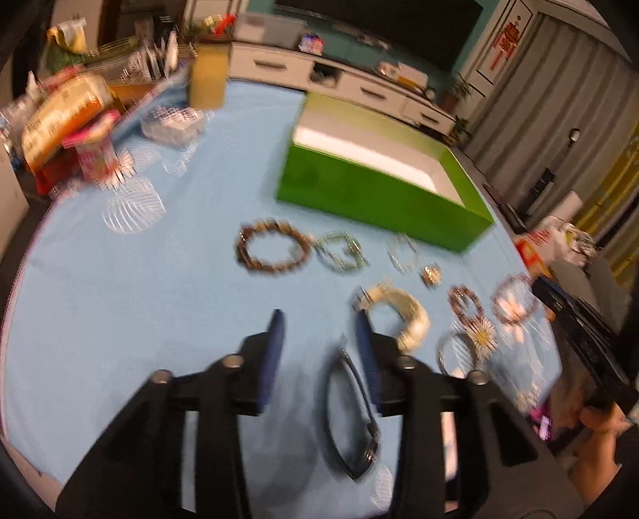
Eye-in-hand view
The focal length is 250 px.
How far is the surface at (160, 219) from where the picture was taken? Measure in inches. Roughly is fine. 8in, roughly.
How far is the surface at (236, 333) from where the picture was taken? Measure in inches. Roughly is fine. 7in, roughly.
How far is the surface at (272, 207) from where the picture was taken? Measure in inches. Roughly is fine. 10in, roughly.
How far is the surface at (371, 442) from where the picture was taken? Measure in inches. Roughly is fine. 6in, roughly.
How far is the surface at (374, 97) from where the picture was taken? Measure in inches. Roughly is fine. 65in, roughly.
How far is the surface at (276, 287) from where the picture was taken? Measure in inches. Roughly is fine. 8in, roughly.
